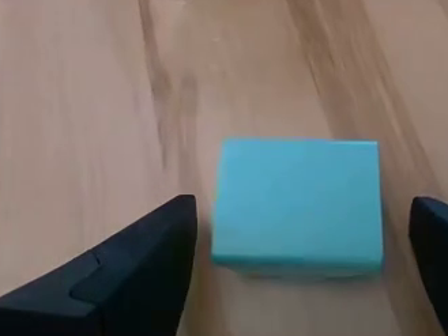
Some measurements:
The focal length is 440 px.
Operator: In the wrist camera image, what side-to-side and up-down translation aligns the tool tip with the cyan block @ (298, 208) (cm)?
Robot: 0.3 cm left and 1.0 cm up
